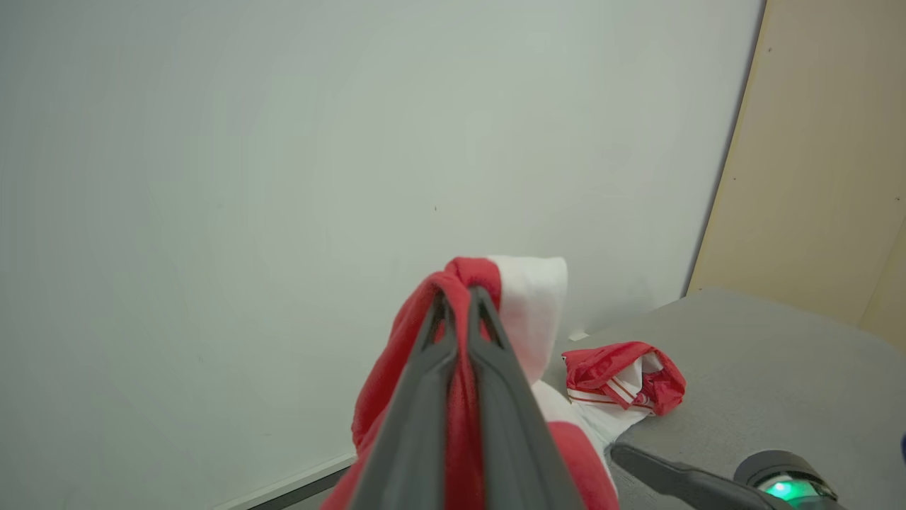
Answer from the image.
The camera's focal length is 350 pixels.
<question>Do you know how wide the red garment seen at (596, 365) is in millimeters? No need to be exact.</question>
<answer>It measures about 90 millimetres.</answer>
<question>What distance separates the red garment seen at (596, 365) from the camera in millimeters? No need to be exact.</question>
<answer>I'd estimate 530 millimetres.</answer>
